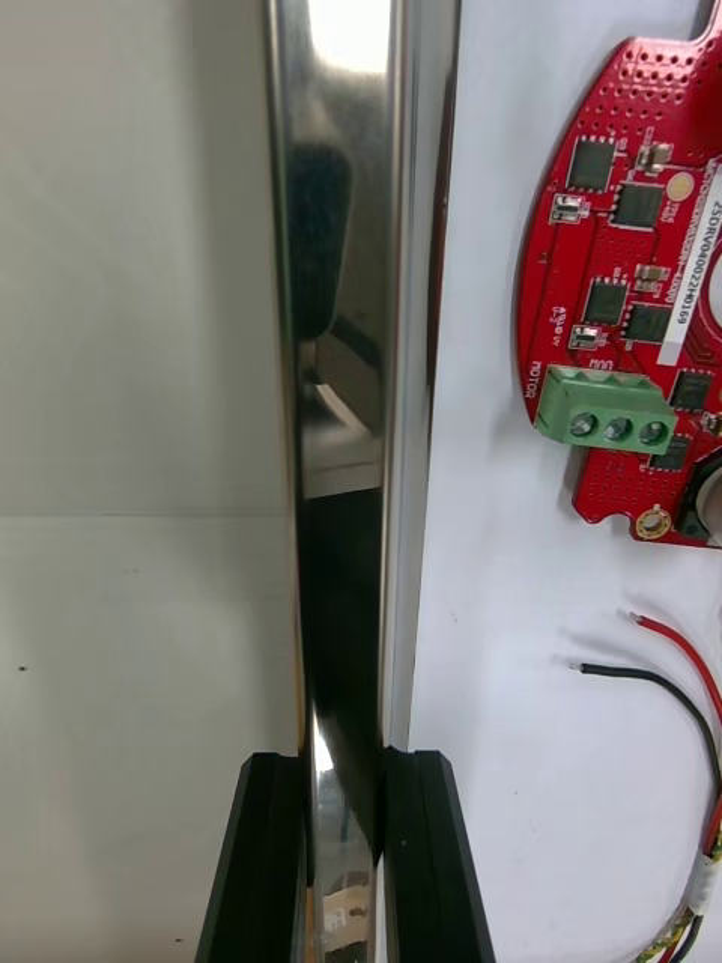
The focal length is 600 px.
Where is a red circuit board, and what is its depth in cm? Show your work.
Location: (630, 303)
Opposite edges: (618, 45), (618, 515)
Apparent size = 515 − 45 = 470 px
True size ≈ 7.7 cm
Depth = focal length × true size ÷ apparent size = 600 × 7.7 ÷ 470 = 9.8 cm
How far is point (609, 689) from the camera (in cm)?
14.0
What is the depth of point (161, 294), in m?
0.089
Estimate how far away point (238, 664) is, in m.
0.123
